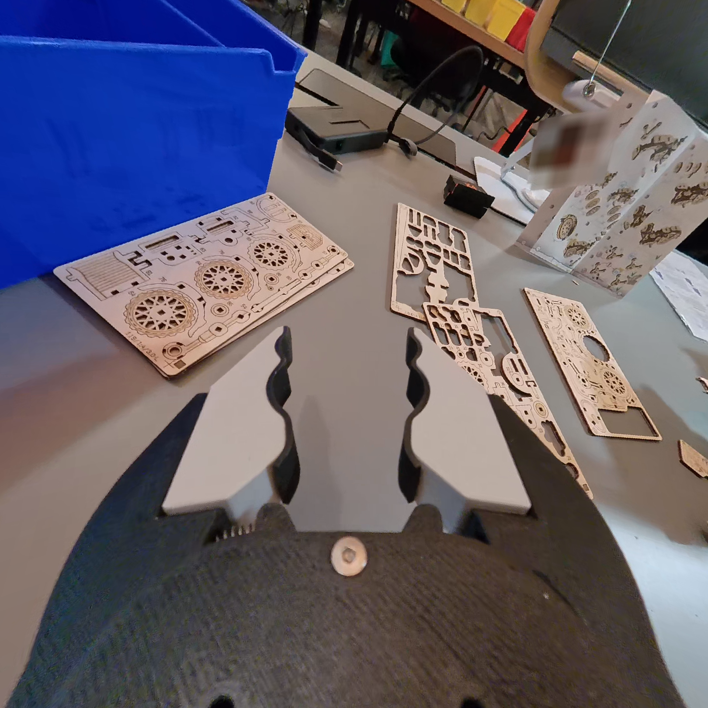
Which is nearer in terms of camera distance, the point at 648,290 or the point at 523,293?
the point at 523,293

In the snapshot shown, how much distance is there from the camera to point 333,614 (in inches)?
1.72

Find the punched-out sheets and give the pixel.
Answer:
(471, 341)

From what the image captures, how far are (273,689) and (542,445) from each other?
0.072 m

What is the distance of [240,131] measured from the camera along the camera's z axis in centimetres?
19.0

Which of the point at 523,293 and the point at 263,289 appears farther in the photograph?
the point at 523,293

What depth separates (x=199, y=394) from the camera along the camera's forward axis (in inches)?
3.53

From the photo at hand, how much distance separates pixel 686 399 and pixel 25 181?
1.825 feet

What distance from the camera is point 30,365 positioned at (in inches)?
5.47

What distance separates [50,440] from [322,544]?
14.6cm

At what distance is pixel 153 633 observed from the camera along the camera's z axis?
0.042m

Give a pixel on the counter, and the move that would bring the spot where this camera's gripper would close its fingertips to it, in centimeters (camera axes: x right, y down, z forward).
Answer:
[344, 291], offset (-0.7, -3.5, 8.2)

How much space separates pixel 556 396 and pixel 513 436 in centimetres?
22.6

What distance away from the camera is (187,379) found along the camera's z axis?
0.160 m

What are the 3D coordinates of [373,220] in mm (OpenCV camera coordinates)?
(20, -136, 301)

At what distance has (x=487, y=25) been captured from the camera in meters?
1.193

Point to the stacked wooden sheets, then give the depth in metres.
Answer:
(203,279), 0.189 metres

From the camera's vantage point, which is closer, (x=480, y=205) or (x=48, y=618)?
(x=48, y=618)

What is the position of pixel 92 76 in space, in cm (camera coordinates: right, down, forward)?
(-10.2, -10.8, 11.5)

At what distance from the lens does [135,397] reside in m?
0.147
